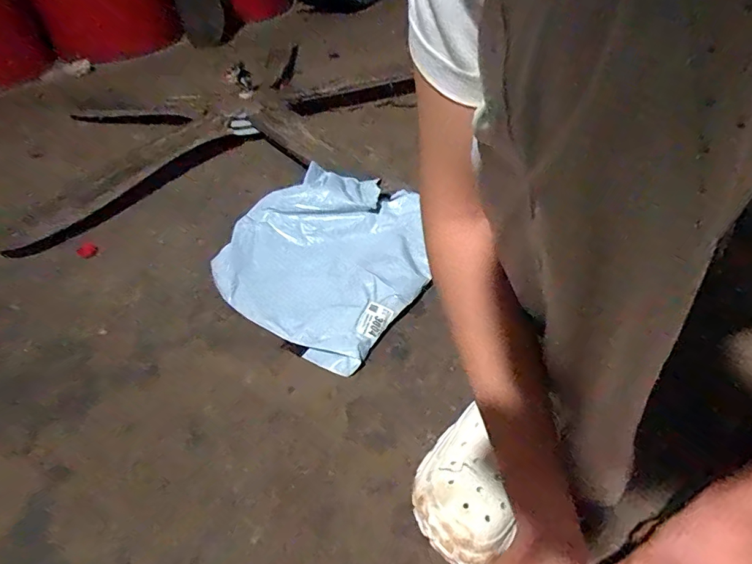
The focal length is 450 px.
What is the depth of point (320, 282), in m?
0.73
